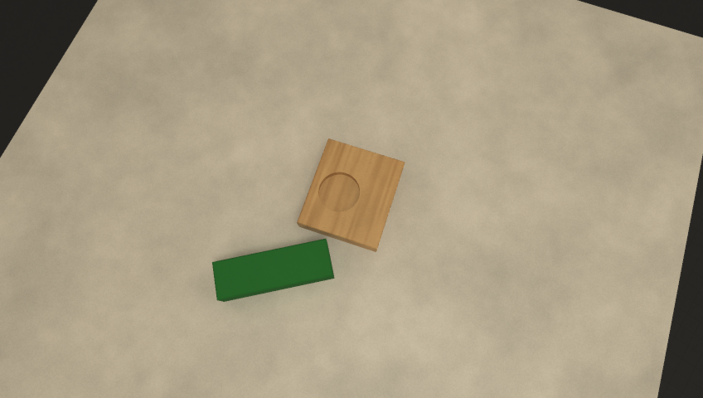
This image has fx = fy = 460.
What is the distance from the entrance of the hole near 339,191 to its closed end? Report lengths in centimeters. 0.5
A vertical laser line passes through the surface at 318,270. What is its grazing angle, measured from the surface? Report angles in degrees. 90
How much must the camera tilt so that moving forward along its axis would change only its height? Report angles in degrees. 16
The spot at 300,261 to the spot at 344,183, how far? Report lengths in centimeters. 6.0
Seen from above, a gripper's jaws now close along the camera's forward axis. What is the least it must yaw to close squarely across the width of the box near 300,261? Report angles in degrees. 12
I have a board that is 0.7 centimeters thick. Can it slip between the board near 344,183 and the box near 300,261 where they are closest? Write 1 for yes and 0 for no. 0
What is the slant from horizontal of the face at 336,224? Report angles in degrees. 0
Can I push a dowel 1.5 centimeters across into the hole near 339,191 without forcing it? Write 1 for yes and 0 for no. 1
